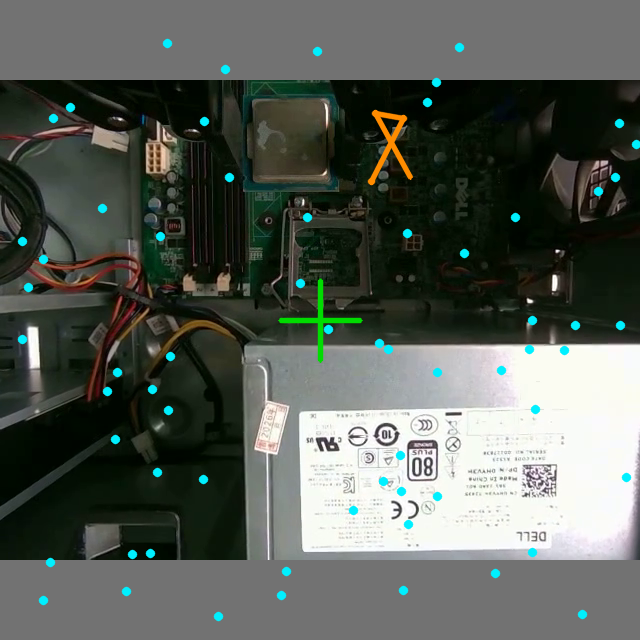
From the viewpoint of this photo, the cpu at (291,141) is 15 cm away.
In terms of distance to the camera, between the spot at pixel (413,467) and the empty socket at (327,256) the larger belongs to the empty socket at (327,256).
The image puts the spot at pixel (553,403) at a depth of 11 cm.
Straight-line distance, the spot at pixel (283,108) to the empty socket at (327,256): 10 cm.
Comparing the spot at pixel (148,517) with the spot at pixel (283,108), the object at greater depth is the spot at pixel (283,108).
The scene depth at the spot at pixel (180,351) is 26 cm.
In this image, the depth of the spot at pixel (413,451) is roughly 11 cm.
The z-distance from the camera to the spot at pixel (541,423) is 11 cm.
